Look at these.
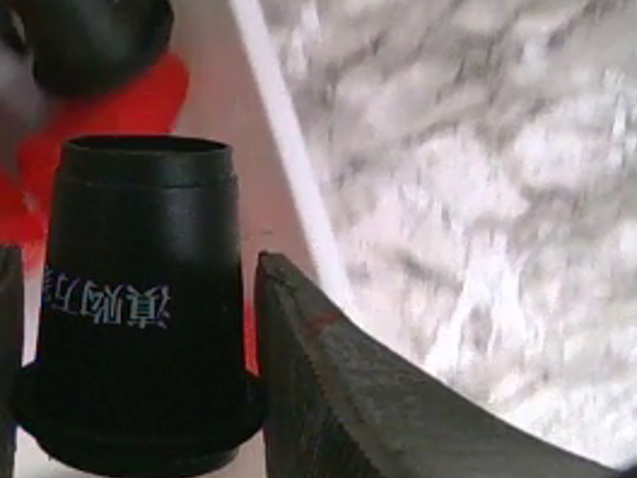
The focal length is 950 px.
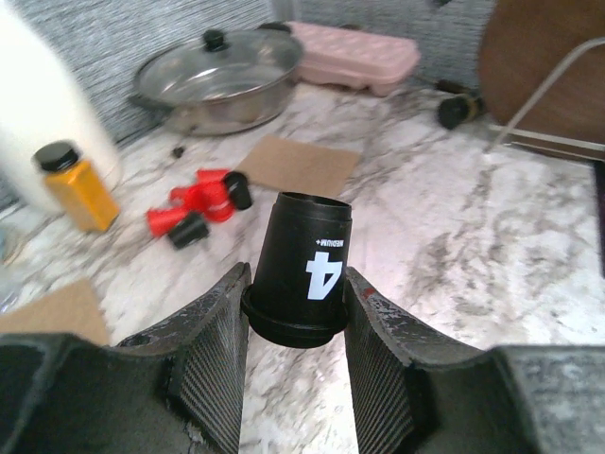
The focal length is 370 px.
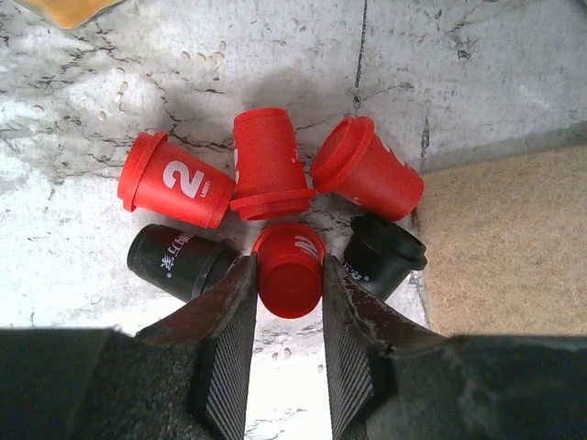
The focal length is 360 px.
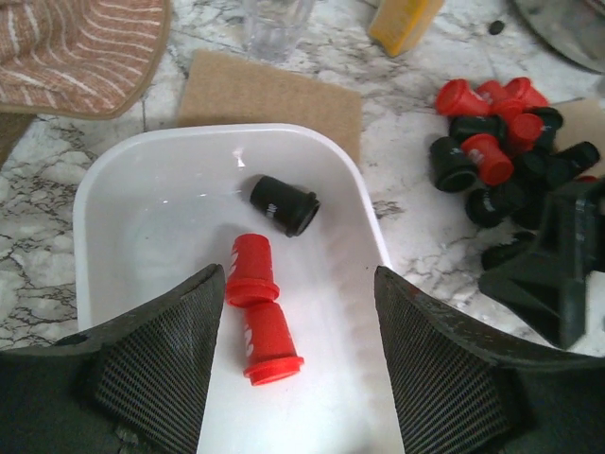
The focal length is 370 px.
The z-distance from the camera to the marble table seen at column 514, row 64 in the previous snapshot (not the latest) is 165 mm.
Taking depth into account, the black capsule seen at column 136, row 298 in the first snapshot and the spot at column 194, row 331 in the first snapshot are 9 mm apart.
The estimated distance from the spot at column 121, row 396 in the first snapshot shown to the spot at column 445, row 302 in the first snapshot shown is 149 mm.
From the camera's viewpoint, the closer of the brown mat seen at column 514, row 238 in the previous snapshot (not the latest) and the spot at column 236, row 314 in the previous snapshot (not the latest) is the spot at column 236, row 314 in the previous snapshot (not the latest).
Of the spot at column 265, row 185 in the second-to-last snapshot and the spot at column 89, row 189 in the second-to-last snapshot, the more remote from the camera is the spot at column 89, row 189 in the second-to-last snapshot.
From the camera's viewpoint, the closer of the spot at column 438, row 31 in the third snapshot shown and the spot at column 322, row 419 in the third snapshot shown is the spot at column 438, row 31 in the third snapshot shown.
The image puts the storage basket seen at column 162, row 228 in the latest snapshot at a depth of 251 mm.
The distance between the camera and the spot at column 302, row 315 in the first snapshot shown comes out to 116 mm.
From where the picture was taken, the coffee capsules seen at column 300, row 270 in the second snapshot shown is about 107 mm away.
